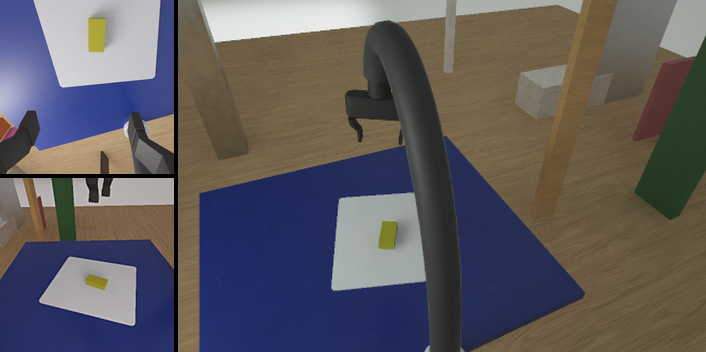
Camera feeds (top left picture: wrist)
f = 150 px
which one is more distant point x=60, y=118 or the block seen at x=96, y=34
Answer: Point x=60, y=118 is further.
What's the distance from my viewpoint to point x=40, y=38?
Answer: Point x=40, y=38 sits about 16.8 inches away.
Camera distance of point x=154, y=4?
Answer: About 14.0 inches from the camera.
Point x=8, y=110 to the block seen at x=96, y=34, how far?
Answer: 17.3 inches or so.
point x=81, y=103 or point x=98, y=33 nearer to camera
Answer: It's point x=98, y=33.
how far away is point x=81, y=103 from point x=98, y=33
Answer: About 9.9 inches, straight-line.
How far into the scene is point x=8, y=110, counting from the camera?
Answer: Roughly 23.1 inches.
